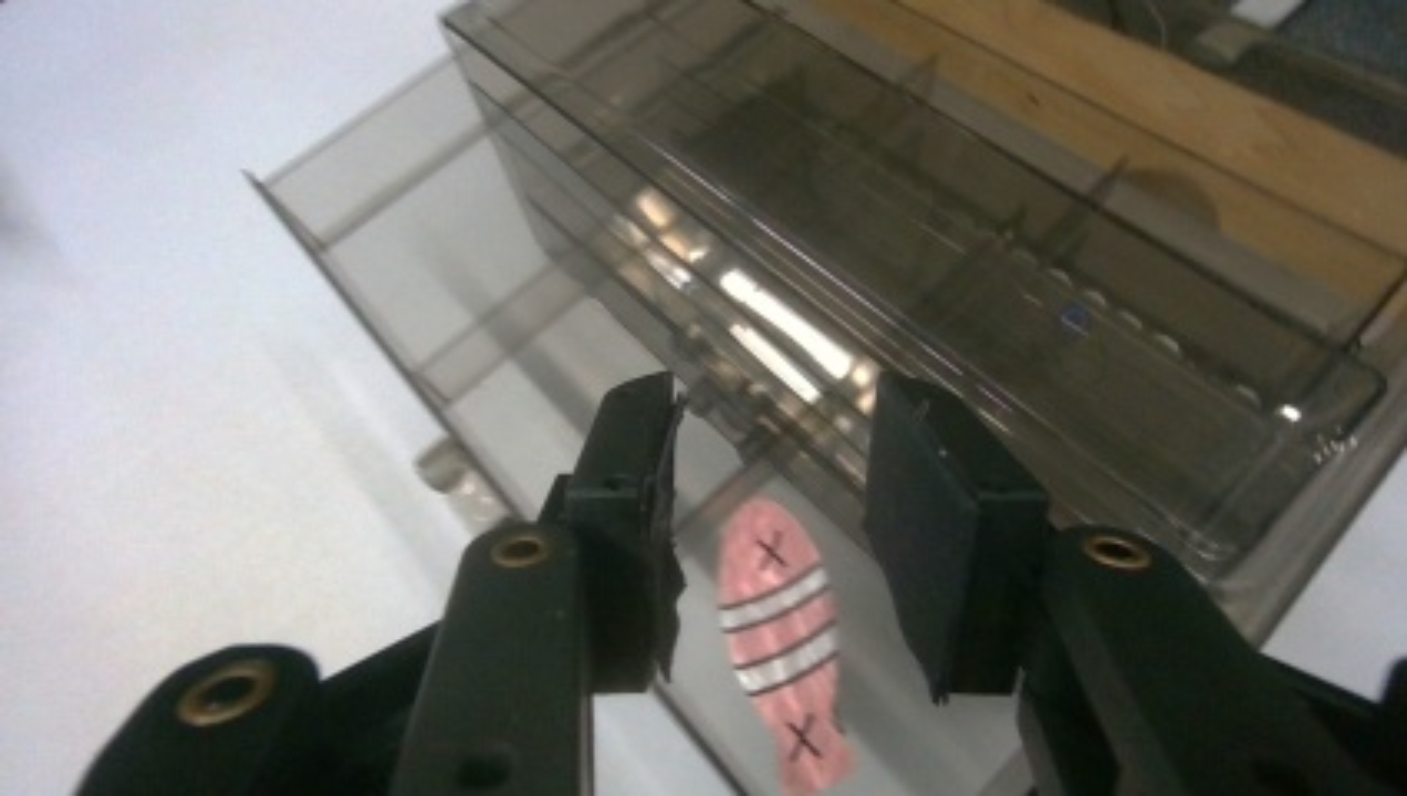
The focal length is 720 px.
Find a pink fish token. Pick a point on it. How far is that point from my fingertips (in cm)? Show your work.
Where the fingertips would meet: at (758, 453), depth ~ 11.2 cm
Pink fish token: at (774, 588), depth ~ 13.5 cm
Forward = object depth - fingertip depth = 13.5 - 11.2 = 2.3 cm
Right of the fingertips ~ 0.5 cm
Down from the fingertips ~ 2.7 cm
Total distance = sqrt(forward**2 + right**2 + down**2) = sqrt(2.3**2 + 0.5**2 + 2.7**2) = 3.6 cm
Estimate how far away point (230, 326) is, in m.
0.292
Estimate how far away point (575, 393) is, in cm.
26.1
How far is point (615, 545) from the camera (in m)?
0.076
